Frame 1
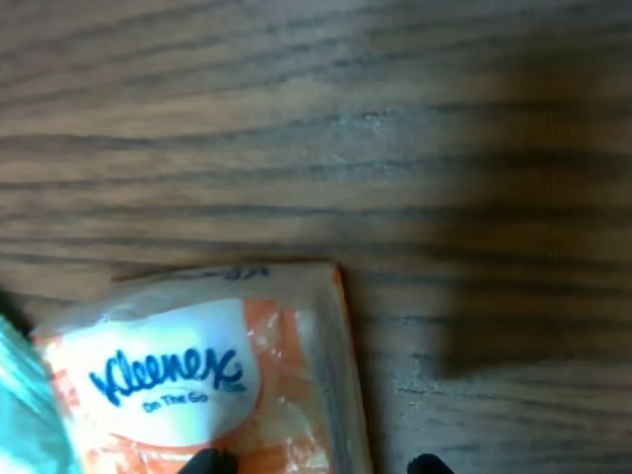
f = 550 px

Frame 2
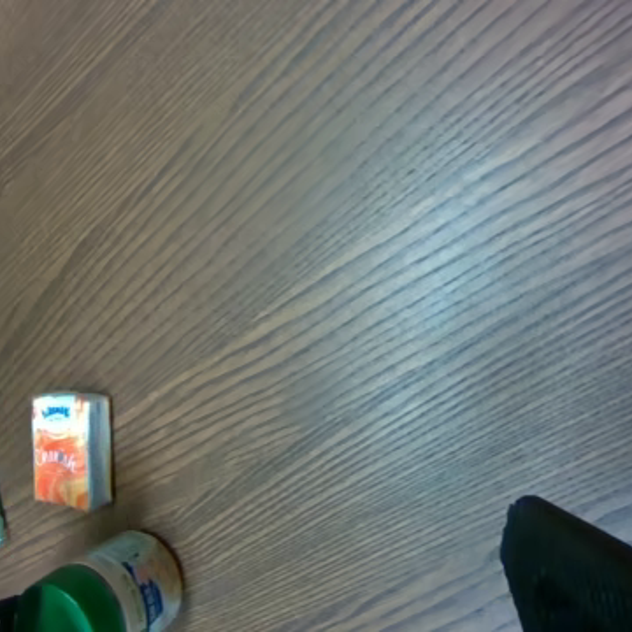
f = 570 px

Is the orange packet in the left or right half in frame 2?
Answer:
left
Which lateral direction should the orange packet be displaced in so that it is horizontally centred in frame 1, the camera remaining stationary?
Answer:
right
